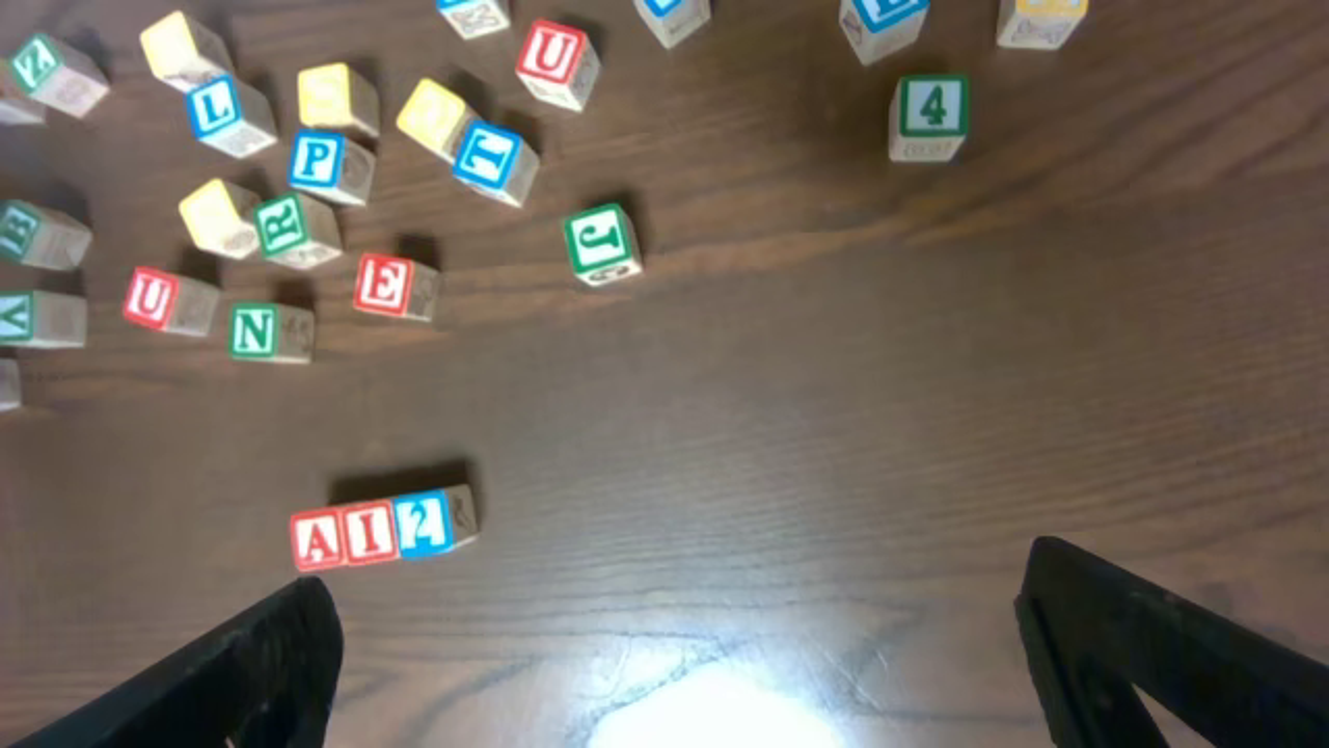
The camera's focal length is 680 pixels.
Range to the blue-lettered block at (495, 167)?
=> About 13.5 in.
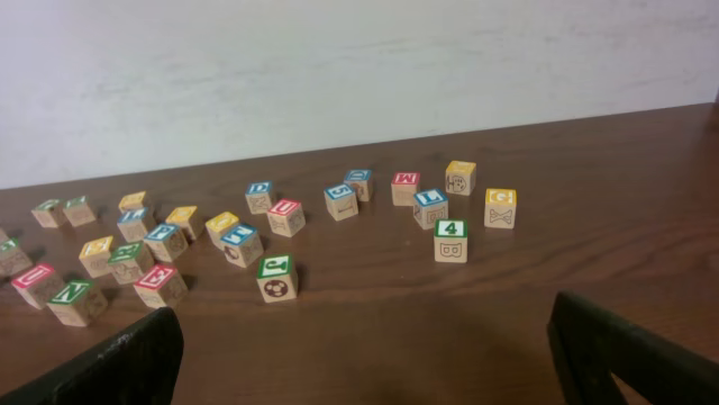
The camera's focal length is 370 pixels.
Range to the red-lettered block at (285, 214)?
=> About 16.0 in.
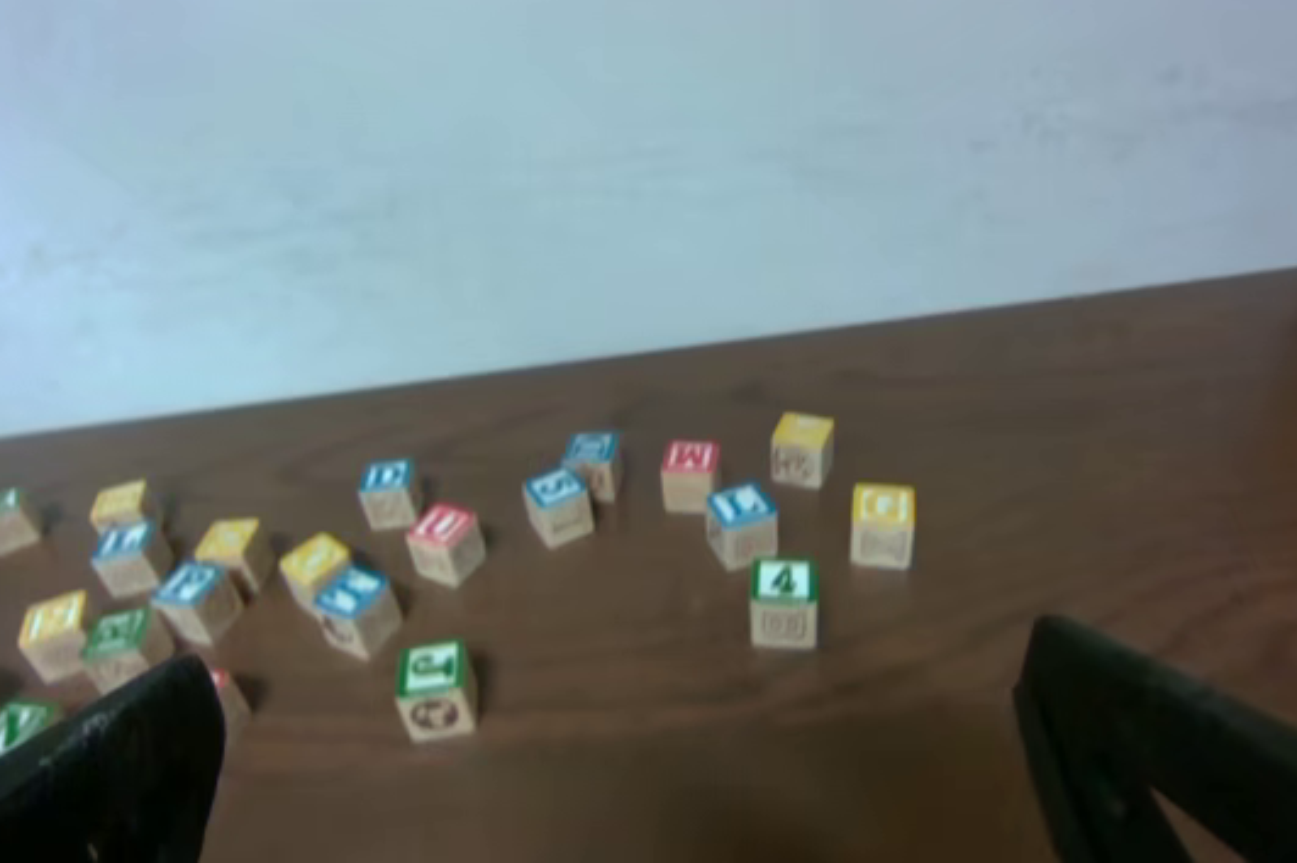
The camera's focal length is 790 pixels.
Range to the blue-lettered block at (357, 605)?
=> About 15.6 in.
